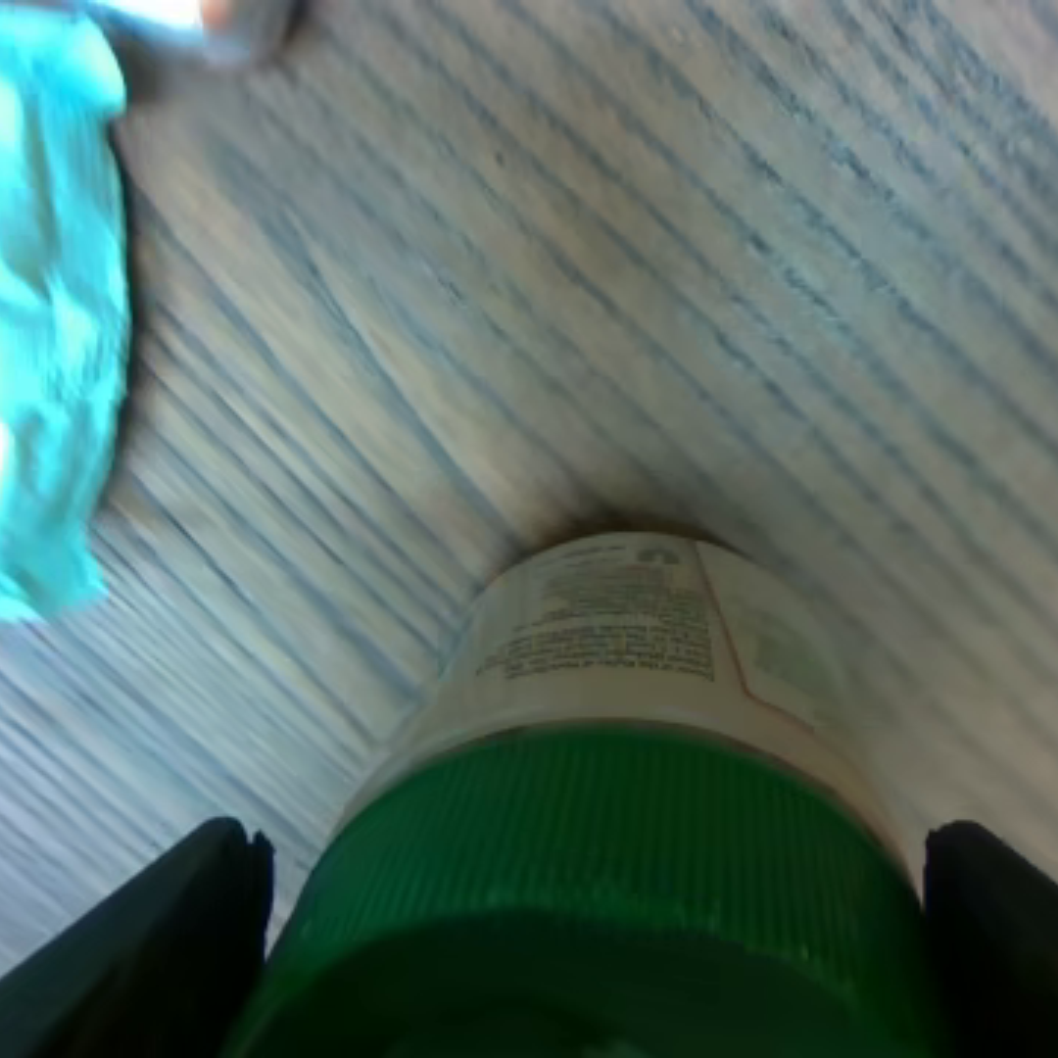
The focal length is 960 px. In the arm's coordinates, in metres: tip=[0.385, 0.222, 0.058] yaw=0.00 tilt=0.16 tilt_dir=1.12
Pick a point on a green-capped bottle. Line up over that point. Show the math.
Green-capped bottle: pixel (601, 662)
Where the gripper would land: (593, 627)
Offset right in the image ≈ -0.001 m
Offset up in the image ≈ 0.020 m (measured parallel to the ground, though from here the point appears below the landing spot)
Image right, in the arm's axes = (cos(yaw), sin(yaw)) = (cos(0.00), sin(0.00)) = (1.000, 0.000)
Image up, in the arm's axes = (-sin(yaw), cos(yaw)) = (0.000, 1.000)
Move = offset right · image right + offset up · image up = -0.001 · (1.000, 0.000) + 0.020 · (0.000, 1.000) = (-0.001, 0.020) m
Goal = tip + move = (0.385, 0.222) + (-0.001, 0.020) = (0.384, 0.242) m
Length of the move = √((-0.001)² + 0.020²) = 0.02002 m
Lined up before moving (within 0.02 m)? 0.02002 ≥ 0.02, so no
